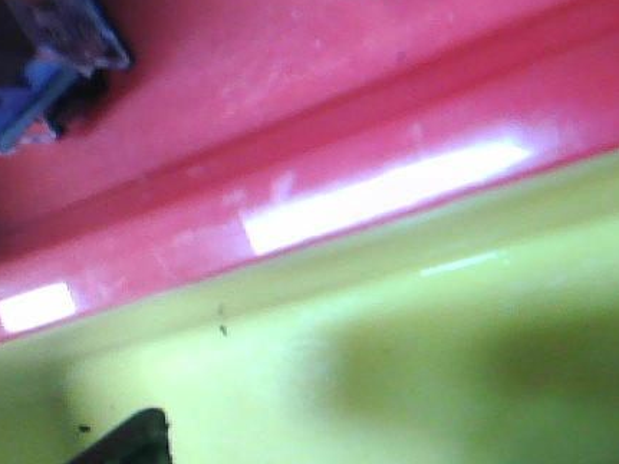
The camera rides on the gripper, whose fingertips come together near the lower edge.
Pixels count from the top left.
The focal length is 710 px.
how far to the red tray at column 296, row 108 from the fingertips 7.0 cm
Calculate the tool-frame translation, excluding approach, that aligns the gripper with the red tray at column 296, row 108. 2.4 cm to the left; 5.1 cm up
